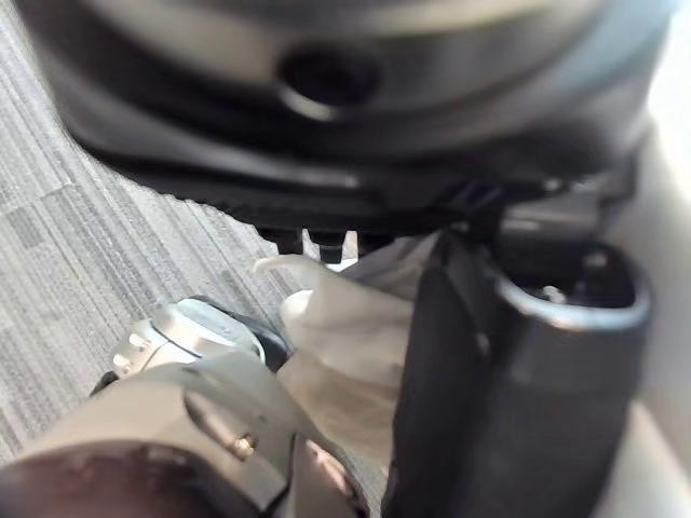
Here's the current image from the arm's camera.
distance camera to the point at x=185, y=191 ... 2.6 in
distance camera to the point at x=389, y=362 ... 4.1 in
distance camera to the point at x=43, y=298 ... 20.9 in
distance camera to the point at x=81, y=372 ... 21.0 in
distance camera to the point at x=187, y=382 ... 5.0 in
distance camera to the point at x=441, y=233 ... 2.5 in
